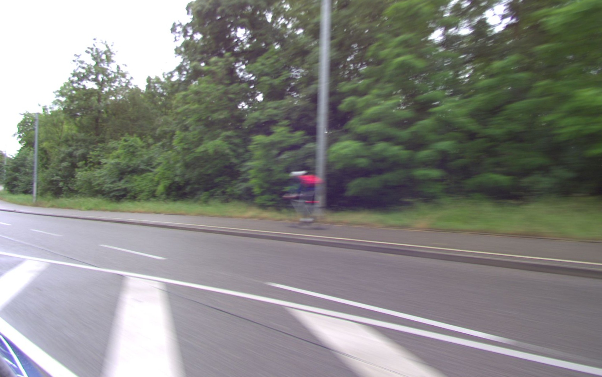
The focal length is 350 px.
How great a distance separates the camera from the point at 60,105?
136 ft

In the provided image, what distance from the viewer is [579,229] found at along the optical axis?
26.3 ft

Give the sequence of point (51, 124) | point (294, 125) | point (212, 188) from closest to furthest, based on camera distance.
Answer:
point (294, 125)
point (212, 188)
point (51, 124)

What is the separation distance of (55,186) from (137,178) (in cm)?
1718

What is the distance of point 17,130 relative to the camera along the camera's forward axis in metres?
65.2

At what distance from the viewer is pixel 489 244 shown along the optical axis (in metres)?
7.45

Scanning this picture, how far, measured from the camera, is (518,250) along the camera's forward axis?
22.2ft

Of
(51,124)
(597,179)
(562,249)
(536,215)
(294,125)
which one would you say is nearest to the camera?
(562,249)

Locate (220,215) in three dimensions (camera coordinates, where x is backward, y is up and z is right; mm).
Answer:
(-15631, -1153, -3578)

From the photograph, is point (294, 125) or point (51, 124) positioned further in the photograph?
point (51, 124)

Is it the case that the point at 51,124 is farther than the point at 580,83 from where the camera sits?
Yes

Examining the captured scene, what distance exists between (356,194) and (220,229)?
15.5 ft

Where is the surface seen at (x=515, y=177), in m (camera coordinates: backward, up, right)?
(-11.85, 0.37, 7.11)

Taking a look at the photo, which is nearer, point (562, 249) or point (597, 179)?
point (562, 249)

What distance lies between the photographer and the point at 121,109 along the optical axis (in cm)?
3298

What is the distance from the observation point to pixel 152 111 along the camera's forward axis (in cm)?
3837

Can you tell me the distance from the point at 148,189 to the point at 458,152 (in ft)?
63.6

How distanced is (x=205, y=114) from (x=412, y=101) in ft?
37.9

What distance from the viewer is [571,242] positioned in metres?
7.65

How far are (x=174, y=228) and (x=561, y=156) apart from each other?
41.8ft

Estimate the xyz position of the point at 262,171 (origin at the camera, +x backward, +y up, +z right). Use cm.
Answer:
(-1513, 69, -166)

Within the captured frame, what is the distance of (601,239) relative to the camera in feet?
24.8

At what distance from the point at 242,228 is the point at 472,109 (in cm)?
807
